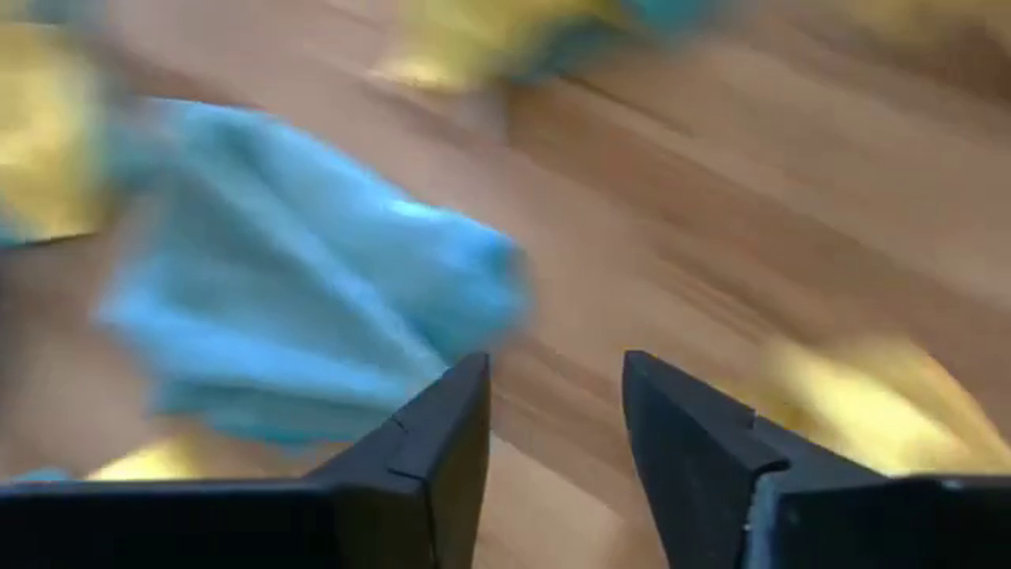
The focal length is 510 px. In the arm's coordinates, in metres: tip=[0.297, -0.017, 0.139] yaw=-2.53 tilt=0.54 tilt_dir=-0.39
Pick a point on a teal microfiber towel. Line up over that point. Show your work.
Teal microfiber towel: at (310, 290)
Where the gripper would land: (630, 348)
Gap right in the picture ~ -0.137 m
Gap up in the picture ~ 0.028 m
Picture right, in the arm's axes = (cos(yaw), sin(yaw)) = (cos(-2.53), sin(-2.53)) = (-0.819, -0.574)
Picture up, in the arm's axes = (-sin(yaw), cos(yaw)) = (0.574, -0.819)
Move = gap right * picture right + gap up * picture up = -0.137 * (-0.819, -0.574) + 0.028 * (0.574, -0.819) = (0.128, 0.056) m
Target = tip + move = (0.297, -0.017) + (0.128, 0.056) = (0.425, 0.039) m
Length of the move = sqrt(0.128**2 + 0.056**2) = 0.140 m
Already lined up (within 0.02 m)? 0.140 >= 0.02, so no
